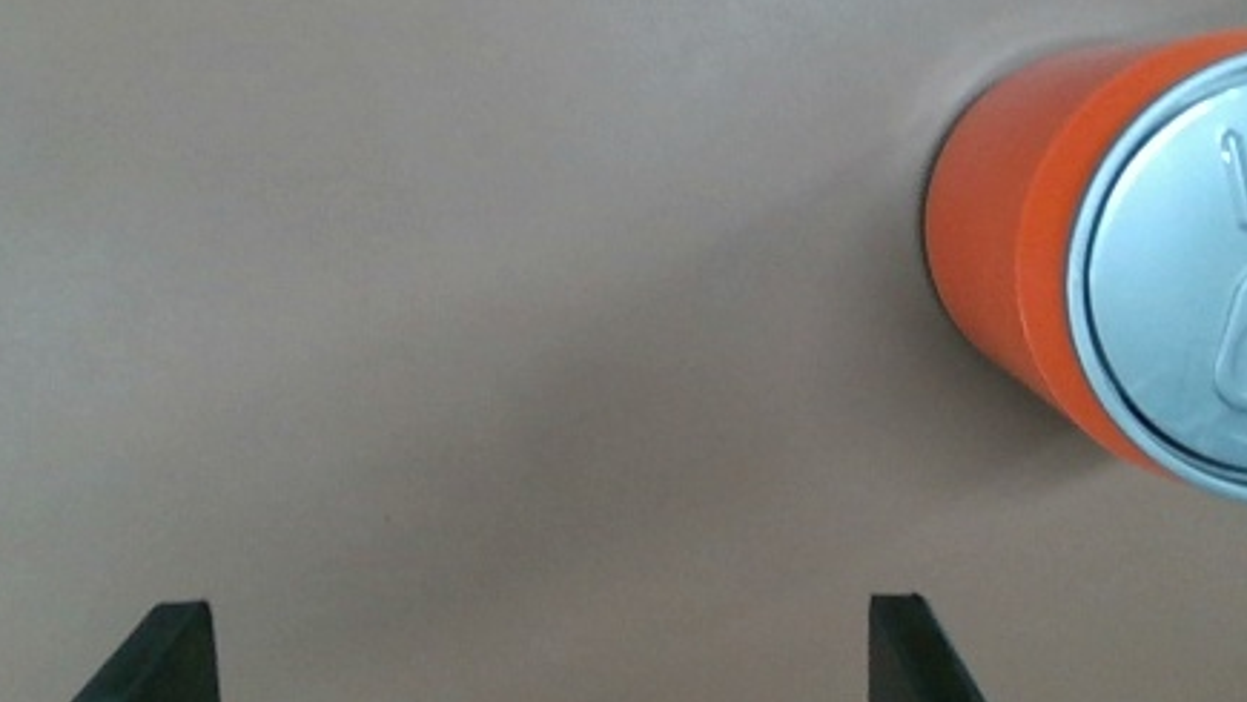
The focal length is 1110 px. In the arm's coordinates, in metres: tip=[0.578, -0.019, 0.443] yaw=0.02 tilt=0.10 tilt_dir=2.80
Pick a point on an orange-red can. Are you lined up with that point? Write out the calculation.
Orange-red can: pixel (1042, 250)
Going straight down, the gripper lands at: (667, 253)
Offset right in the picture ≈ 0.148 m
Offset up in the picture ≈ 0.023 m
Picture right, in the arm's axes = (cos(yaw), sin(yaw)) = (cos(0.02), sin(0.02)) = (1.000, 0.020)
Picture up, in the arm's axes = (-sin(yaw), cos(yaw)) = (-0.020, 1.000)
Move = offset right * picture right + offset up * picture up = 0.148 * (1.000, 0.020) + 0.023 * (-0.020, 1.000) = (0.148, 0.026) m
New position = tip + move = (0.578, -0.019) + (0.148, 0.026) = (0.726, 0.007) m
Distance to move = sqrt(0.148^2 + 0.026^2) = 0.150 m
Lined up (within 0.02 m)? 0.150 >= 0.02, so no
